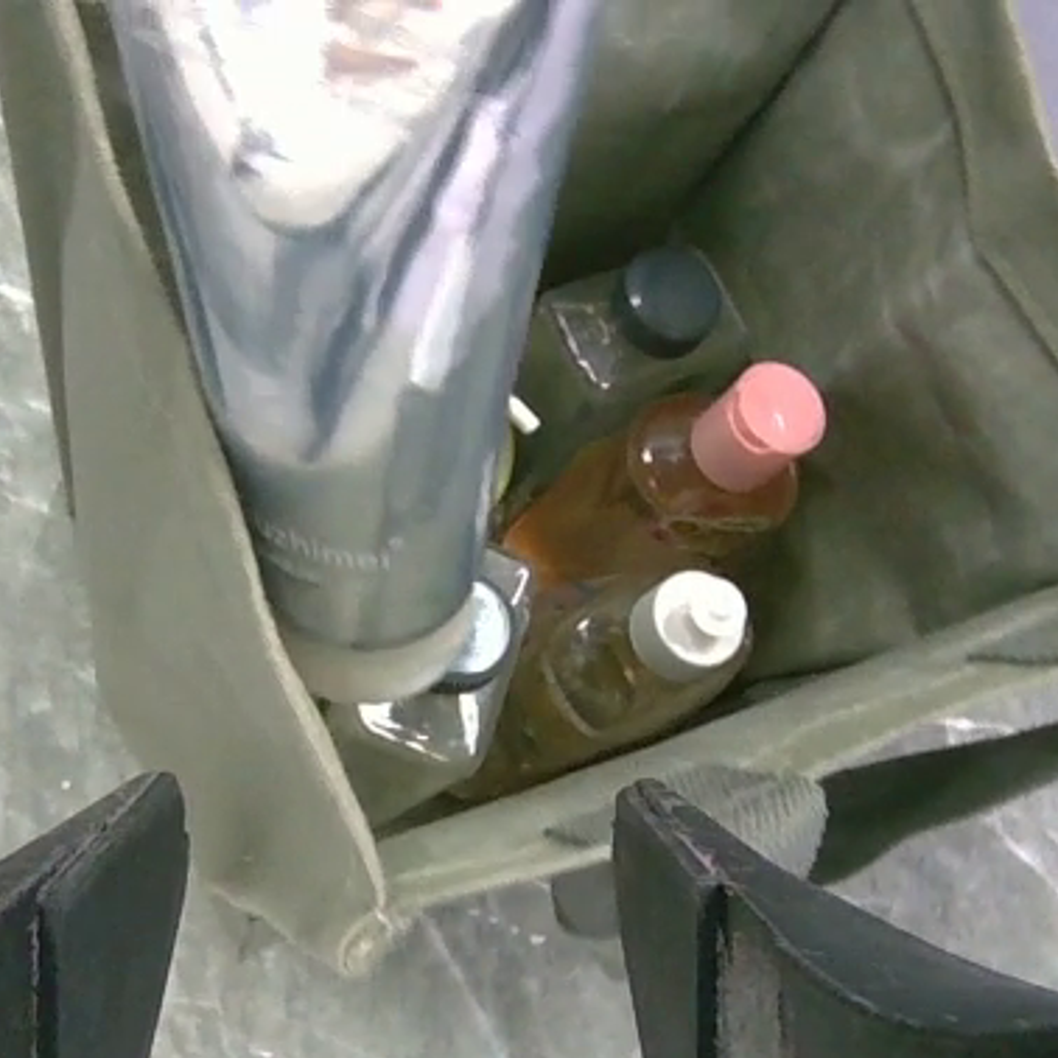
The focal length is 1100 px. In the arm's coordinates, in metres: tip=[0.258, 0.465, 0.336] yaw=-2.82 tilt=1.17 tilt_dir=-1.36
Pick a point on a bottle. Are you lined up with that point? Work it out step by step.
Bottle: pixel (678, 491)
Where the gripper would land if lowered vertically: (373, 816)
Offset right in the image ≈ 0.125 m
Offset up in the image ≈ 0.129 m
Image right, in the arm's axes = (cos(yaw), sin(yaw)) = (cos(-2.82), sin(-2.82)) = (-0.949, -0.316)
Image up, in the arm's axes = (-sin(yaw), cos(yaw)) = (0.316, -0.949)
Move = offset right × image right + offset up × image up = 0.125 × (-0.949, -0.316) + 0.129 × (0.316, -0.949) = (-0.078, -0.162) m
New position = tip + move = (0.258, 0.465) + (-0.078, -0.162) = (0.180, 0.303) m
Distance to move = √((-0.078)² + (-0.162)²) = 0.180 m
Lined up (within 0.02 m)? 0.180 ≥ 0.02, so no
